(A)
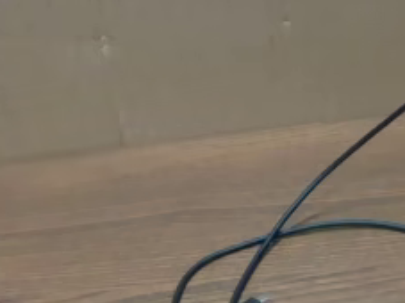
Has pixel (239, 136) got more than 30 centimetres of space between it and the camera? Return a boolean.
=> true
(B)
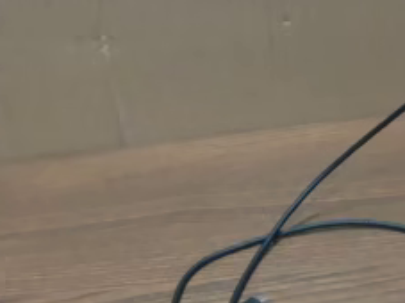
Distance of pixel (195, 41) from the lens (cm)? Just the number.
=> 60.6
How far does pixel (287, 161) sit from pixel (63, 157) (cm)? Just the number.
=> 26.2
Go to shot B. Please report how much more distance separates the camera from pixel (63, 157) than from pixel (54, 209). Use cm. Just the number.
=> 10.8
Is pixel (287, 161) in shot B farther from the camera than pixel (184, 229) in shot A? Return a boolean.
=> true
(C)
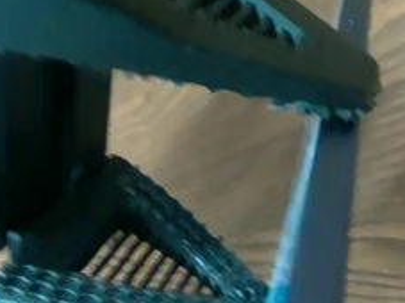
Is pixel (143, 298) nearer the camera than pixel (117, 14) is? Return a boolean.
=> false
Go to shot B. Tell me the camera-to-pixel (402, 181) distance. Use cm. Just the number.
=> 48.8
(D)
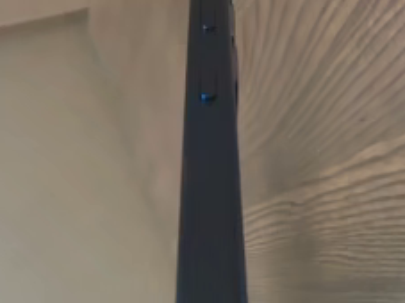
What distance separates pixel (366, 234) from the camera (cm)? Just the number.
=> 34.3
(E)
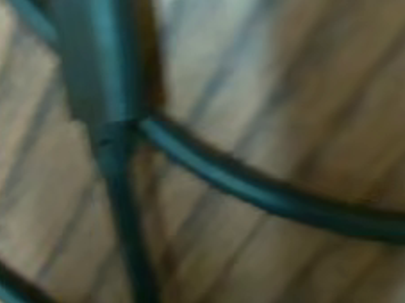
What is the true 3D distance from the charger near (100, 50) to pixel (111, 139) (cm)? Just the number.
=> 1.4
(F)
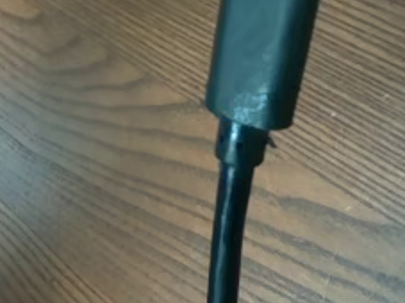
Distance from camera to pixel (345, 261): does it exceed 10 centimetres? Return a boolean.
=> true
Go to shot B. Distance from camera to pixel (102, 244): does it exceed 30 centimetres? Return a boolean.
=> true
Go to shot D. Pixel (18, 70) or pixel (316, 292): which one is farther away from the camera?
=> pixel (18, 70)
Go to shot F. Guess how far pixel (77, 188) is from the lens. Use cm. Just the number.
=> 34.5
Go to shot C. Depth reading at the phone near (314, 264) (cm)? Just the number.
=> 8.3
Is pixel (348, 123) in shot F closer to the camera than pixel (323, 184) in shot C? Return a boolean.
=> false
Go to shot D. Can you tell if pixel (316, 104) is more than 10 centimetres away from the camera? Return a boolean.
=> true
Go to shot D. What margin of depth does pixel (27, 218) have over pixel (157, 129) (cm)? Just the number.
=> 13.8
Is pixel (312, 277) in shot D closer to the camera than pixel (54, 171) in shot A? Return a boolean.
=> true
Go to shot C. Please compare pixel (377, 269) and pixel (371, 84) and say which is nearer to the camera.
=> pixel (371, 84)
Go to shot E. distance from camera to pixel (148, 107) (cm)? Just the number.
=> 8.8
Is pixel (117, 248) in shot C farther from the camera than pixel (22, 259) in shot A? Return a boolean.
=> false
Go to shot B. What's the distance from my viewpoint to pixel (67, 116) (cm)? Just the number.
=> 65.6
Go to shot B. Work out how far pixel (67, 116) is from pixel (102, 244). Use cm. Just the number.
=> 21.9
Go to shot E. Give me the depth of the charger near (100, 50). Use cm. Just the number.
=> 8.3
